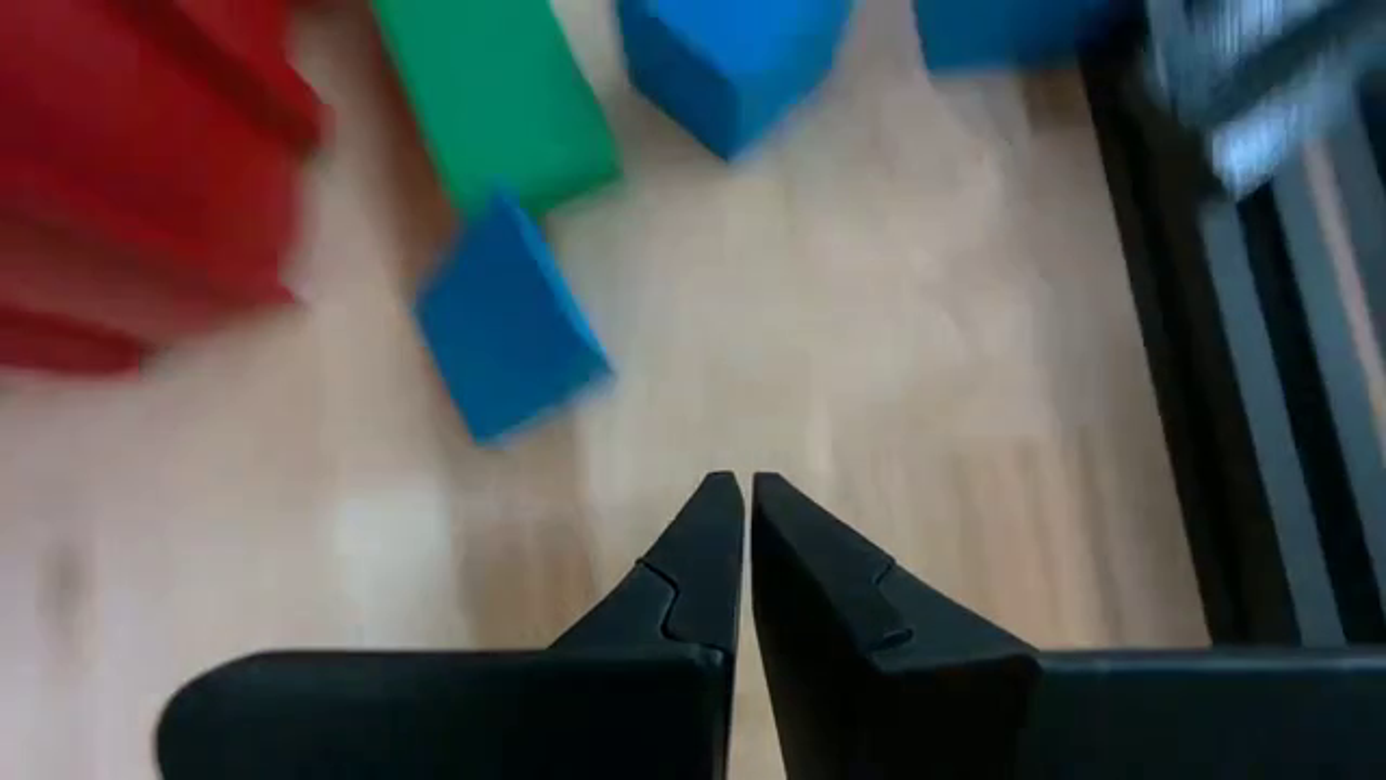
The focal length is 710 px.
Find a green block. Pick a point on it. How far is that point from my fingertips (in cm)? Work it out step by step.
Where the fingertips would meet: pixel (759, 511), depth ≈ 10.9 cm
Green block: pixel (512, 122), depth ≈ 12.4 cm
Ahead = object depth - fingertip depth = 12.4 - 10.9 = 1.5 cm
Right of the fingertips ≈ -4.2 cm
Down from the fingertips ≈ -6.6 cm
Distance = sqrt(ahead^2 + right^2 + down^2) = sqrt(1.5^2 + (-4.2)^2 + (-6.6)^2) = 8.0 cm
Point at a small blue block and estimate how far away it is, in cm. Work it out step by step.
Position in the image: (507, 334)
Opposite edges: (459, 244), (546, 411)
Size in pixels = sqrt((546 - 459)^2 + (411 - 244)^2) = 188 px
Physical size ≈ 3.2 cm
Distance = focal length * physical size / size in pixels = 710 * 3.2 / 188 = 12.1 cm
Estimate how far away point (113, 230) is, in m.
0.092
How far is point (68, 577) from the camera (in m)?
0.130
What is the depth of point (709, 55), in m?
0.108
